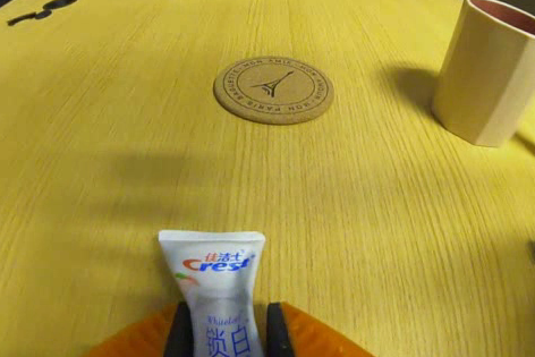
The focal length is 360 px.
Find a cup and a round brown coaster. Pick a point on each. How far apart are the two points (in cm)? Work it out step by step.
Cup: at (499, 64), depth ~ 18.7 cm
Round brown coaster: at (272, 90), depth ~ 29.1 cm
Offset in the image plane ~ 14.6 cm
Depth offset = 29.1 - 18.7 = 10.4 cm
Total distance = sqrt(offset in the image plane**2 + depth offset**2) = sqrt(14.6**2 + 10.4**2) = 17.9 cm
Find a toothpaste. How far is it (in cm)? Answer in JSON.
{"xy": [212, 260], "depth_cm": 14.7}
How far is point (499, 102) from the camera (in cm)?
20.6
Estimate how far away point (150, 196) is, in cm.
21.6
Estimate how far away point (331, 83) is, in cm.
29.9
